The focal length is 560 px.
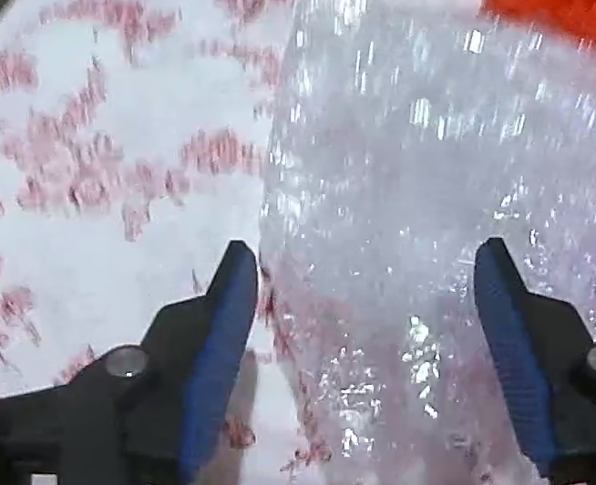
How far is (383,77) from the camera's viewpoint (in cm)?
17.5

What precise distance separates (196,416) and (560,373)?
0.180ft

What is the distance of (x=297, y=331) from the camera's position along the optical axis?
0.159m

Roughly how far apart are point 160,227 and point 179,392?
0.345ft

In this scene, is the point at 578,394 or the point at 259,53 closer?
the point at 578,394

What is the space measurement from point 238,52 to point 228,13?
0.089 ft

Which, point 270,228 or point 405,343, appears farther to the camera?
point 270,228

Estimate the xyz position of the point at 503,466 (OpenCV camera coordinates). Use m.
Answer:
(0.057, 0.069, 0.149)

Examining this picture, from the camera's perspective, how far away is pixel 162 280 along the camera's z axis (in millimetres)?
170

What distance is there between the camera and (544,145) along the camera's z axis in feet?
0.521

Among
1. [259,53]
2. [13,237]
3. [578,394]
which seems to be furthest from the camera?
[259,53]

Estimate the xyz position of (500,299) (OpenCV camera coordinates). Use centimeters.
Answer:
(3.8, 1.2, 10.3)

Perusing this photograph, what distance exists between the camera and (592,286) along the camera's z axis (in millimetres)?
138

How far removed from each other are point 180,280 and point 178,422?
9.8cm

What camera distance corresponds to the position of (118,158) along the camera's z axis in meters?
0.191

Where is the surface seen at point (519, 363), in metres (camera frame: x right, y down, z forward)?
(0.036, 0.022, 0.089)

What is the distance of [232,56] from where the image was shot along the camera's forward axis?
0.223 m

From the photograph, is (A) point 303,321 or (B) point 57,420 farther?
(A) point 303,321

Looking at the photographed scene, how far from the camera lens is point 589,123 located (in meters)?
0.158

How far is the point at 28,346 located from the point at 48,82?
109mm

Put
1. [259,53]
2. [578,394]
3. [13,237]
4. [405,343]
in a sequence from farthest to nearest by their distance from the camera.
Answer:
[259,53]
[13,237]
[405,343]
[578,394]

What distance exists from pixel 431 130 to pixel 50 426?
0.135m

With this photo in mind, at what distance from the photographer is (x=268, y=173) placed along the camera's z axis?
0.195m
